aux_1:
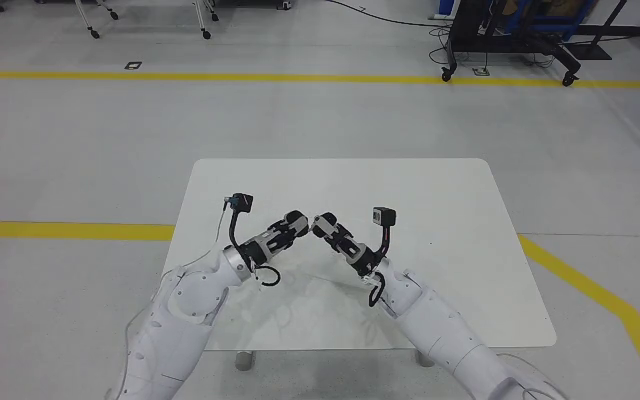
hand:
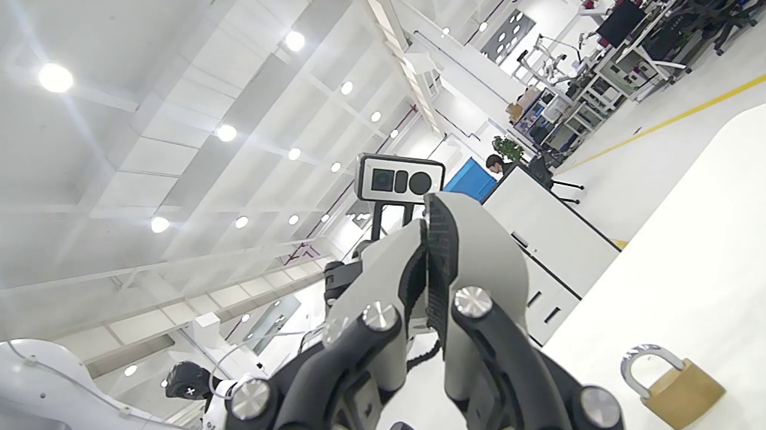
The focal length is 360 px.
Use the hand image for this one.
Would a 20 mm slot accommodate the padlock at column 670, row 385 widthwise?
No.
